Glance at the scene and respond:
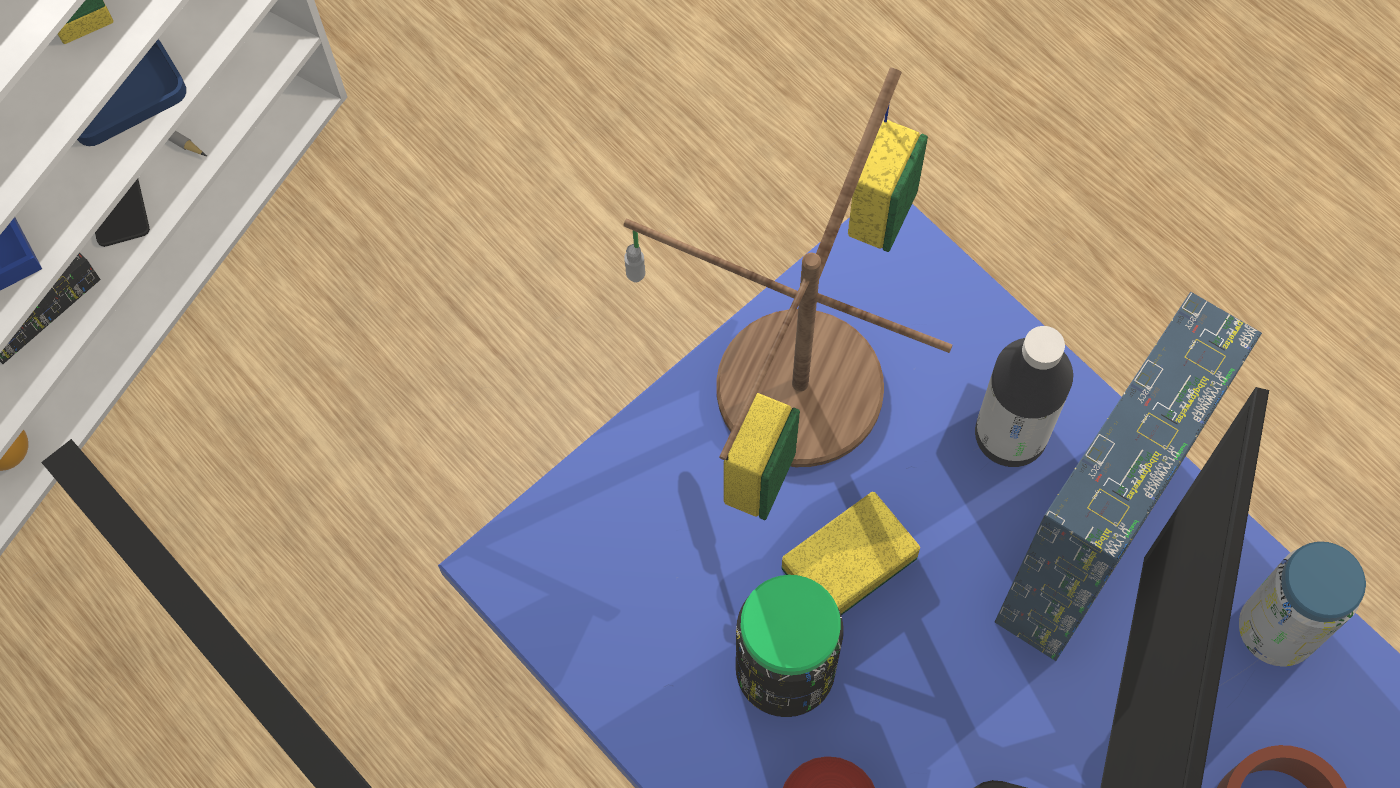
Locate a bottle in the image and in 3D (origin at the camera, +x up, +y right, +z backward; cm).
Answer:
(1024, 398), at (-0.3, 24.7, -150.8)

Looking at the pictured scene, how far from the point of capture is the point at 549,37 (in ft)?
9.375

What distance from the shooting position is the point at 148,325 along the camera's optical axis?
8.791ft

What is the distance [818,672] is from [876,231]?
1.156 feet

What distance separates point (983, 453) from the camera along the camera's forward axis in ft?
5.371

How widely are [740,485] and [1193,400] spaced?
0.327 metres

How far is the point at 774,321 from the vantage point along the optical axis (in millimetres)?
1669

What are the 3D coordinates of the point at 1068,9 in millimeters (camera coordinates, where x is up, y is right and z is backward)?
(557, 534, -2865)

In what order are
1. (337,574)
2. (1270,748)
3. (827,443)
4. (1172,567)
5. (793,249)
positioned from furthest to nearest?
1. (793,249)
2. (337,574)
3. (827,443)
4. (1270,748)
5. (1172,567)

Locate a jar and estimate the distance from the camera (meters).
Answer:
(788, 645), 1.433 meters

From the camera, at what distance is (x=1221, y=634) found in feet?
3.581

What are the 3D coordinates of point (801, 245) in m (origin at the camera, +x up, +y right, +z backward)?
(0.205, 0.140, -2.727)

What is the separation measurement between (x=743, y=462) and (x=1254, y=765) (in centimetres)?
45.7

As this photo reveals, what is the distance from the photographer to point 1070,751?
1.543 metres

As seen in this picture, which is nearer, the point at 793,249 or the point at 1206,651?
the point at 1206,651

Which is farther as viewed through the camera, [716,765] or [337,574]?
[337,574]

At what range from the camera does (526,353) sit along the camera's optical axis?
105.14 inches

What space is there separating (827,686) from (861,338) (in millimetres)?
310

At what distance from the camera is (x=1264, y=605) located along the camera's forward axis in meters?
1.499
